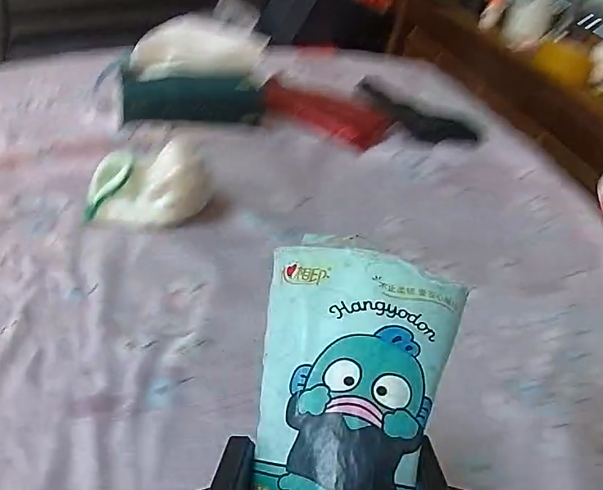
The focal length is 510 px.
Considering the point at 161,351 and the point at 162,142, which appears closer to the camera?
the point at 161,351

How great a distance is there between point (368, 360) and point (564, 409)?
0.906 feet

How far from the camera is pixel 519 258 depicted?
1.421ft

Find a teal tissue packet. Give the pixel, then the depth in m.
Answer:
(362, 382), 0.099 m

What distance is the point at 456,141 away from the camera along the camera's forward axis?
0.600 meters

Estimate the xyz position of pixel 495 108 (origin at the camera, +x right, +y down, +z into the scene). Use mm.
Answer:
(377, -281, 925)

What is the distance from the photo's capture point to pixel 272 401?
103mm

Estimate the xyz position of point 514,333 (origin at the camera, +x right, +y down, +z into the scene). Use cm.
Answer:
(16.1, 6.4, 35.4)

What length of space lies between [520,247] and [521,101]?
522mm

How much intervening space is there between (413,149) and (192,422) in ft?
1.346

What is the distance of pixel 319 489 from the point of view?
9.1 cm

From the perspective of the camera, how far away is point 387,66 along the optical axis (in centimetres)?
78.7

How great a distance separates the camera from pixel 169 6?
4.343 feet

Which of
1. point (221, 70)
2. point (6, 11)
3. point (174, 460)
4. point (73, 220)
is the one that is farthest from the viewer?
point (6, 11)

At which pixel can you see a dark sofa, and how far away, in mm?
(6, 13), 1145 mm

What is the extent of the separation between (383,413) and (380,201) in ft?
1.236

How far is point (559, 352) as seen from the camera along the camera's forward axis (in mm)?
345

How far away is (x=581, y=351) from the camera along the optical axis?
0.352 metres

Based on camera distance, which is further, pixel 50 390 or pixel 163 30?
pixel 163 30
